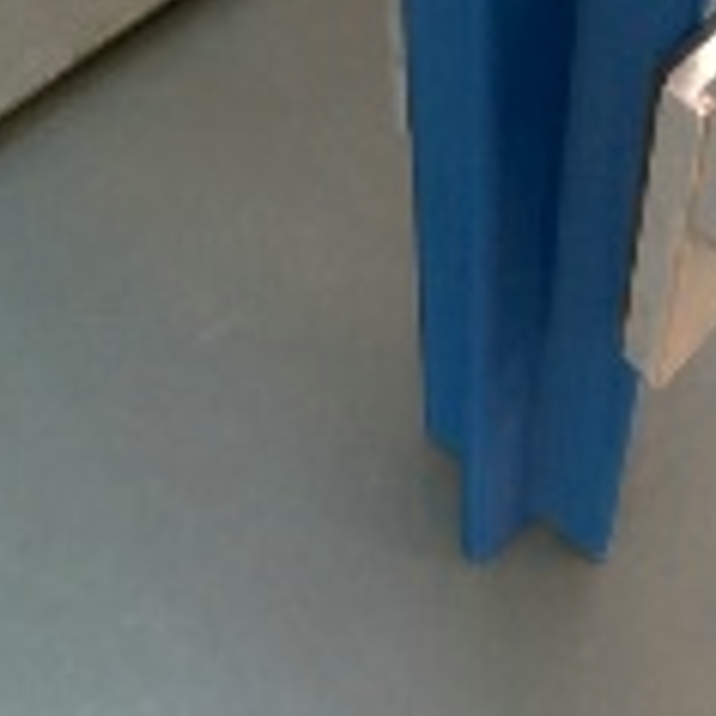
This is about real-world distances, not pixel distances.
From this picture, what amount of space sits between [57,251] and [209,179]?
3.7 centimetres

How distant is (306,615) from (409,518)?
25mm

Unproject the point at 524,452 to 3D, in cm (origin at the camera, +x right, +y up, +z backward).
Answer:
(3.0, -1.3, -17.0)

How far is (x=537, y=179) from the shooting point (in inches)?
5.19

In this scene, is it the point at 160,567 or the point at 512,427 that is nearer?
the point at 512,427

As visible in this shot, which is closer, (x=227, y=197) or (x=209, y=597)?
(x=209, y=597)

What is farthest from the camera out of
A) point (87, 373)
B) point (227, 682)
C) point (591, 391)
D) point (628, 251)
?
point (87, 373)

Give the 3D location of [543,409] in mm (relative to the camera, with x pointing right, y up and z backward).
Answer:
(33, -7, -164)

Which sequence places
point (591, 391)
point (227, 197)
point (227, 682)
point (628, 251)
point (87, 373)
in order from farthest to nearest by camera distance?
point (227, 197) > point (87, 373) > point (227, 682) > point (591, 391) > point (628, 251)

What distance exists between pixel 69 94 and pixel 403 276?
9.8cm

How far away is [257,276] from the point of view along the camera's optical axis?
0.223 meters

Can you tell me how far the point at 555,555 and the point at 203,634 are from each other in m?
0.068

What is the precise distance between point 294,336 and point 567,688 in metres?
0.084

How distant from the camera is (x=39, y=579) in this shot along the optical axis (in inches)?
7.50

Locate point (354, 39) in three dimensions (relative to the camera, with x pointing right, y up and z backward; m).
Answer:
(0.000, 0.064, -0.260)

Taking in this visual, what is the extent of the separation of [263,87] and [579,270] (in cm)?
13.2

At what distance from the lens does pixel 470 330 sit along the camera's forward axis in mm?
146

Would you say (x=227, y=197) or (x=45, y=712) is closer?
(x=45, y=712)

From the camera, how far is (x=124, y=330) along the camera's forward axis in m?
0.218

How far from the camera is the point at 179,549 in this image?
0.191 meters

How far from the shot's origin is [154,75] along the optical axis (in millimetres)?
258

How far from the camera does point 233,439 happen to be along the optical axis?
7.96 inches

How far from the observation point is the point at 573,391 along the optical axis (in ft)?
0.514
